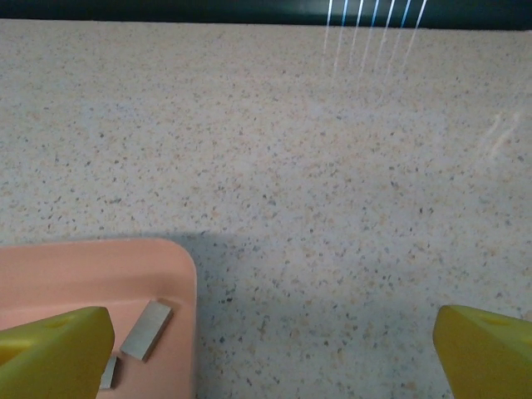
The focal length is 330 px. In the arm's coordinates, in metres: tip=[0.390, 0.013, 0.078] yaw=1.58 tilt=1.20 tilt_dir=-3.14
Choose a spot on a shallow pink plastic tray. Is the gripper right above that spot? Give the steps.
Shallow pink plastic tray: at (51, 278)
Going straight down, the gripper lands at: (268, 383)
Offset right in the image ≈ -0.105 m
Offset up in the image ≈ 0.040 m
Image right, in the arm's axes = (cos(yaw), sin(yaw)) = (cos(1.58), sin(1.58)) = (-0.009, 1.000)
Image up, in the arm's axes = (-sin(yaw), cos(yaw)) = (-1.000, -0.009)
Move = offset right × image right + offset up × image up = -0.105 × (-0.009, 1.000) + 0.040 × (-1.000, -0.009) = (-0.039, -0.105) m
Target = tip + move = (0.390, 0.013) + (-0.039, -0.105) = (0.351, -0.092) m
Length of the move = √((-0.039)² + (-0.105)²) = 0.112 m
Lined up (within 0.02 m)? 0.112 ≥ 0.02, so no
